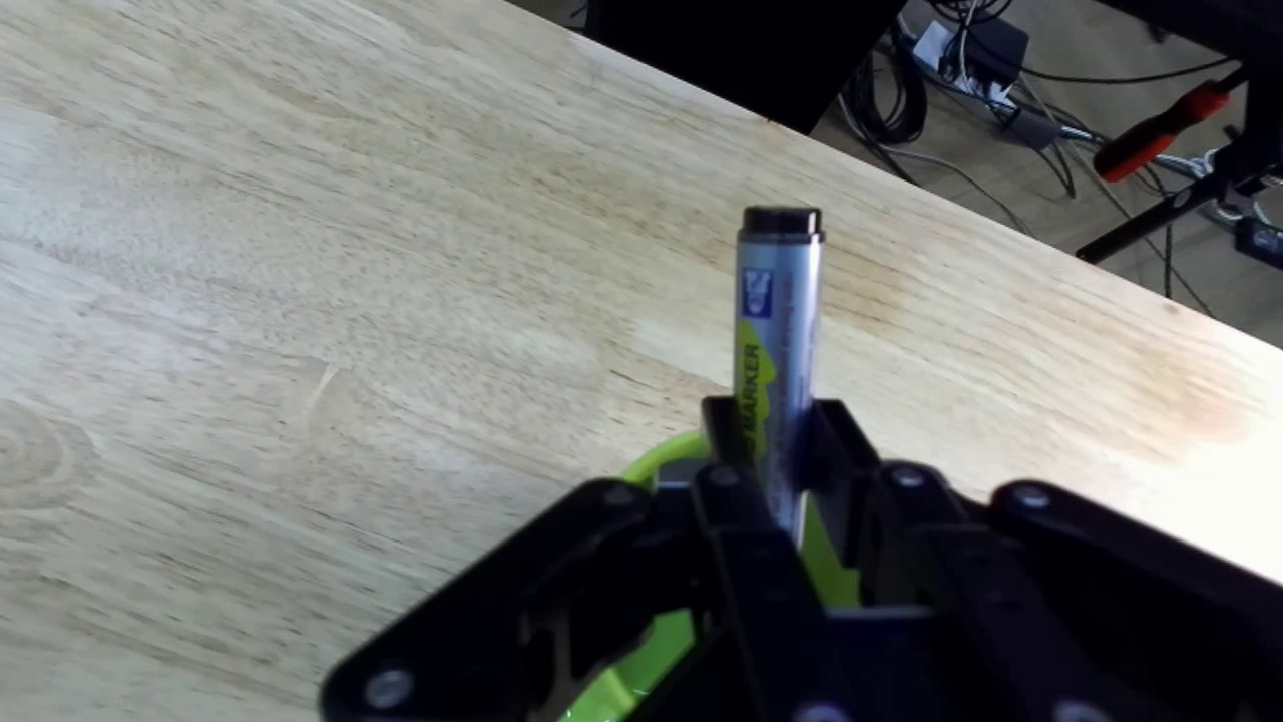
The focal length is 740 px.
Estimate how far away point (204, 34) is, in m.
0.303
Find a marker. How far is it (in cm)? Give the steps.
Position in the image: (782, 237)
Opposite edges: (734, 371), (811, 376)
Size in pixels = sqrt((811 - 734)**2 + (376 - 371)**2) = 77 px
Real size ~ 1.7 cm
Distance from the camera = focal length * real size / size in pixels = 740 * 1.7 / 77 = 16.3 cm
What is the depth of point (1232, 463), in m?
0.360
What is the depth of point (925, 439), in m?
0.325
